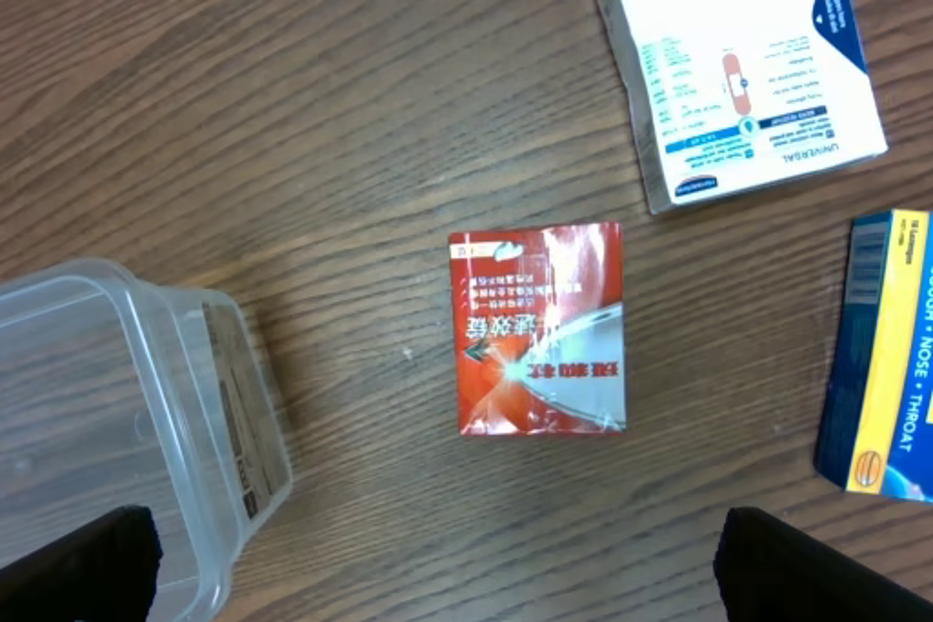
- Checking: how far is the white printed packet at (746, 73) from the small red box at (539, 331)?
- roughly 4.9 inches
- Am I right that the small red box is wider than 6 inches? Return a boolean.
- false
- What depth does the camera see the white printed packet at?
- roughly 8.6 inches
